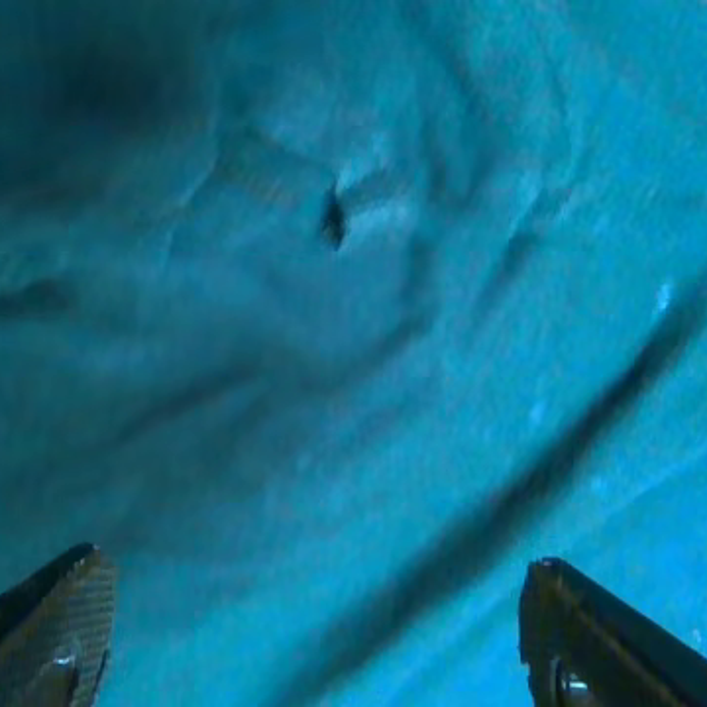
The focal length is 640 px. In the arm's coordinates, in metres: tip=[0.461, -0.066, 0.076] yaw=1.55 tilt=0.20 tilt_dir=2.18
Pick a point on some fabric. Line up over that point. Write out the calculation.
Fabric: pixel (344, 301)
Going straight down, the gripper lands at: (270, 384)
Error right in the image ≈ 0.020 m
Error up in the image ≈ 0.021 m
Image right, in the arm's axes = (cos(yaw), sin(yaw)) = (cos(1.55), sin(1.55)) = (0.021, 1.000)
Image up, in the arm's axes = (-sin(yaw), cos(yaw)) = (-1.000, 0.021)
Move = error right × image right + error up × image up = 0.020 × (0.021, 1.000) + 0.021 × (-1.000, 0.021) = (-0.021, 0.020) m
Target = tip + move = (0.461, -0.066) + (-0.021, 0.020) = (0.440, -0.046) m
Length of the move = √((-0.021)² + 0.020²) = 0.029 m
Already lined up (within 0.02 m)? 0.029 ≥ 0.02, so no
